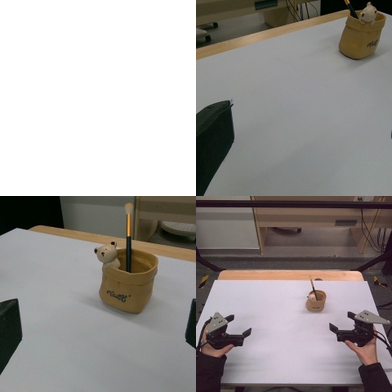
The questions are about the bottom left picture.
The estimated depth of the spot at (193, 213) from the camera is 1.25 meters.
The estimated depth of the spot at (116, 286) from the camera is 0.25 meters.
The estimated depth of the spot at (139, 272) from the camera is 0.29 meters.
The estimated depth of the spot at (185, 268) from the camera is 0.36 meters.
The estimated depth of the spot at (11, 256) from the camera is 0.47 meters.
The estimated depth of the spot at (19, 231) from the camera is 0.61 meters.
